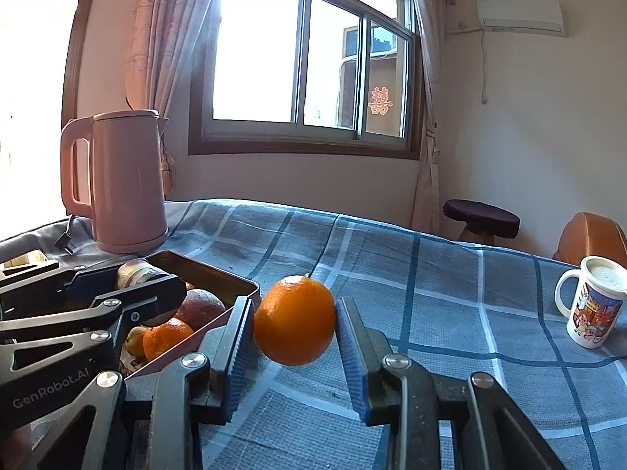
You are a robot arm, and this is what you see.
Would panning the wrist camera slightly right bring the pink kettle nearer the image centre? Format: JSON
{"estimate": "no"}
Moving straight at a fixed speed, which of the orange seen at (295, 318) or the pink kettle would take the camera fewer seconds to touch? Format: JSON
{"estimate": "the orange"}
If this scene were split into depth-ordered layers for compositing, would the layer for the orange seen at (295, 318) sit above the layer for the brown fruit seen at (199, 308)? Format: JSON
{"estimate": "yes"}
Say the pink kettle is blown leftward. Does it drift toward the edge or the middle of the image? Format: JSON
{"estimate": "the edge"}
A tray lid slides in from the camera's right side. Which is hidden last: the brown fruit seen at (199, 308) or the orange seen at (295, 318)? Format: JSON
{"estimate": "the brown fruit"}
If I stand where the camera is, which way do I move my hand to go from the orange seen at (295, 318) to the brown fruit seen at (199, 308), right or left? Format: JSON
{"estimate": "left"}
